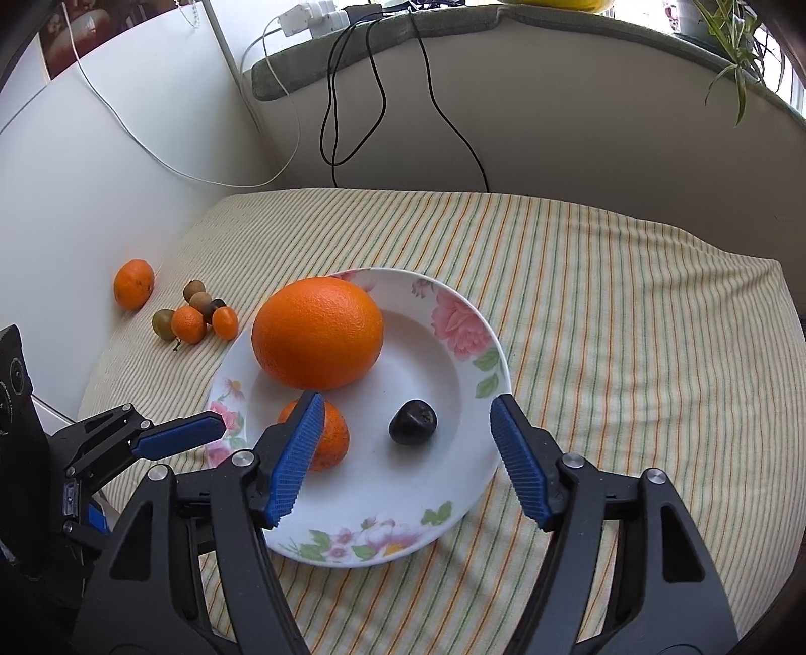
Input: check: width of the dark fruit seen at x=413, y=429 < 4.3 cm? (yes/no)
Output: yes
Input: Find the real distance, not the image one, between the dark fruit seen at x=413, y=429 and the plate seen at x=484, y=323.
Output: roughly 6.5 cm
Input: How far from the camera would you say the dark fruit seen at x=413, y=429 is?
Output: Approximately 14.5 cm.
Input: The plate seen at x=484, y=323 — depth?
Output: Close to 16.0 cm.
